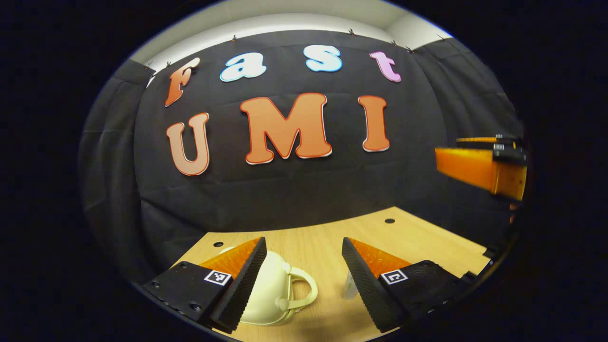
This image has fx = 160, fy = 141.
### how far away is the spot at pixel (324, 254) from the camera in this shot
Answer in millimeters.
393 millimeters.

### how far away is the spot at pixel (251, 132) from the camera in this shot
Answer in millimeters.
489 millimeters.

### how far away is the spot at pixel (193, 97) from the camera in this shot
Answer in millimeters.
445 millimeters.

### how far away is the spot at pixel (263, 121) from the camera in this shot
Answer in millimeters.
488 millimeters.

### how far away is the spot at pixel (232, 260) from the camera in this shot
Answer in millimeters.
88 millimeters.

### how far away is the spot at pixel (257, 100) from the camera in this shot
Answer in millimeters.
469 millimeters.

